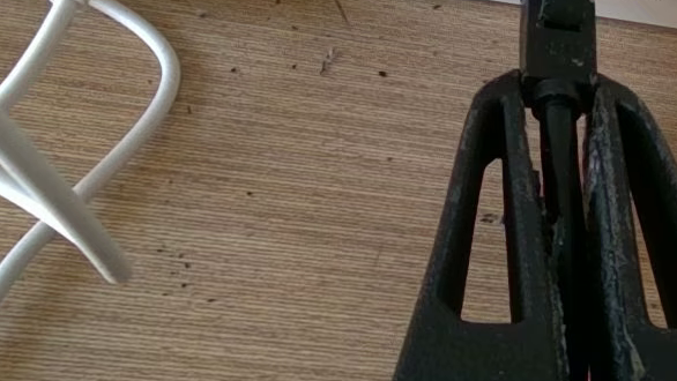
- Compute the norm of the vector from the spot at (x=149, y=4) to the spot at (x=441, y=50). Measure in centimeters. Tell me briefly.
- The spot at (x=441, y=50) lies at a distance from the spot at (x=149, y=4) of about 5.5 cm.
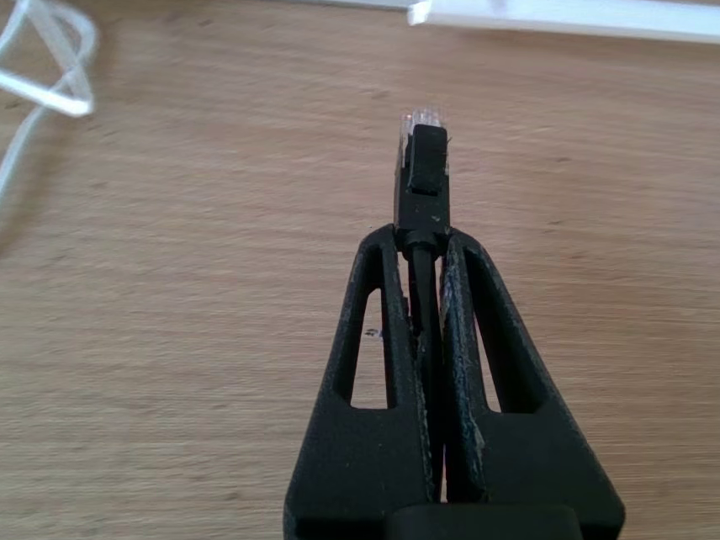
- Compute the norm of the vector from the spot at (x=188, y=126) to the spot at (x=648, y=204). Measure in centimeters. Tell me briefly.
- The spot at (x=648, y=204) lies at a distance from the spot at (x=188, y=126) of about 14.8 cm.
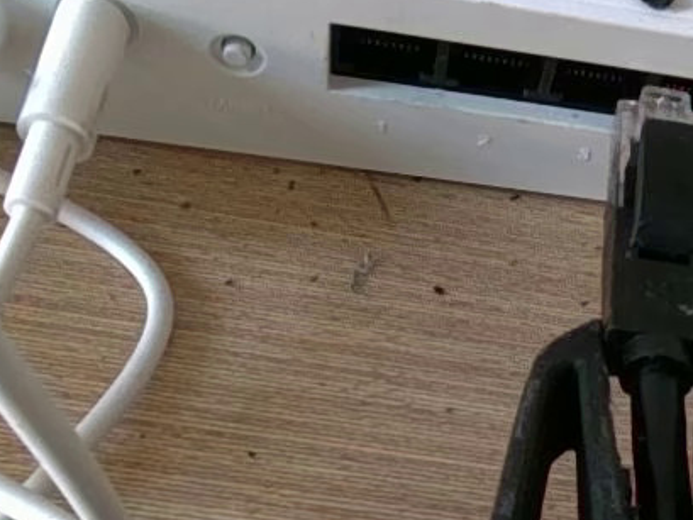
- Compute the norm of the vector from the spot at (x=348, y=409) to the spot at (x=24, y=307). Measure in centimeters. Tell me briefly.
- The spot at (x=24, y=307) lies at a distance from the spot at (x=348, y=409) of about 4.1 cm.
